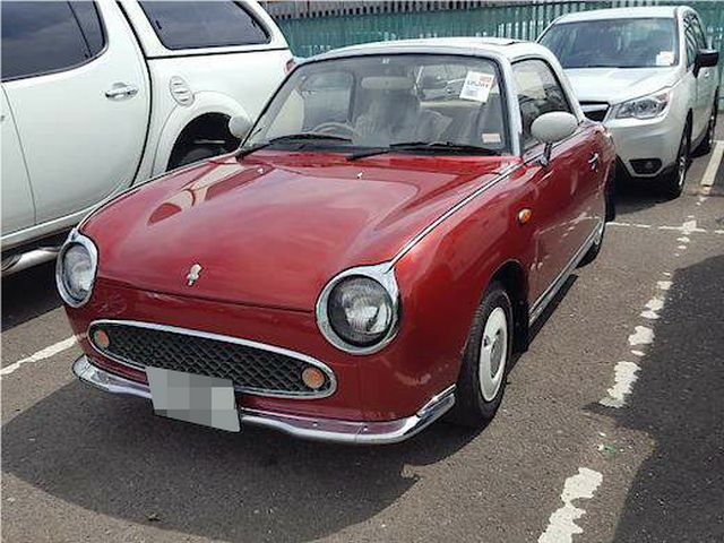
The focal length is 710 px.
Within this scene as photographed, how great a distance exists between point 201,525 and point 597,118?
512 centimetres

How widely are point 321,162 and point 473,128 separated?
74 centimetres

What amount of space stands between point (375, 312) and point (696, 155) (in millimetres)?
7574

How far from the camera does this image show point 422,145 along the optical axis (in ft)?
11.2

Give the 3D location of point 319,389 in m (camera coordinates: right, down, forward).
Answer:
(-0.15, 0.41, 2.46)

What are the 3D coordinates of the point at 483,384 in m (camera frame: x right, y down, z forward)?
(0.50, 0.46, 2.93)

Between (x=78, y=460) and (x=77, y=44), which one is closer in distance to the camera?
(x=78, y=460)

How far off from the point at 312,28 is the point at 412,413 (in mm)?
12633

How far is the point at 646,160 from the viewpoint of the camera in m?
6.25

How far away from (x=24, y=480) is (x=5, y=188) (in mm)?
1950

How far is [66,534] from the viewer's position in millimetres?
2541

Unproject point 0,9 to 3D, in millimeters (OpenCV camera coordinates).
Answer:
(-2187, -1585, 4320)

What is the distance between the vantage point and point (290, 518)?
257 cm

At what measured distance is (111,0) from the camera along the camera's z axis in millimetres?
4957

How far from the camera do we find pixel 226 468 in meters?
2.86

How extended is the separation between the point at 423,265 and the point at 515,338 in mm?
1123

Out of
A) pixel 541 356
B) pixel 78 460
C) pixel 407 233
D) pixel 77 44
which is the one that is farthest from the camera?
pixel 77 44

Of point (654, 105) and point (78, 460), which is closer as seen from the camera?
point (78, 460)

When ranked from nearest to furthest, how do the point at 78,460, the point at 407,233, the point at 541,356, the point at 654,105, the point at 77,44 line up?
the point at 407,233 < the point at 78,460 < the point at 541,356 < the point at 77,44 < the point at 654,105

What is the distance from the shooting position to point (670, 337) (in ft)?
12.8

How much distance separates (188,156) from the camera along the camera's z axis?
17.6ft

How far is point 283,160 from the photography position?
356 centimetres

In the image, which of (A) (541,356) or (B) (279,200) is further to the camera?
(A) (541,356)
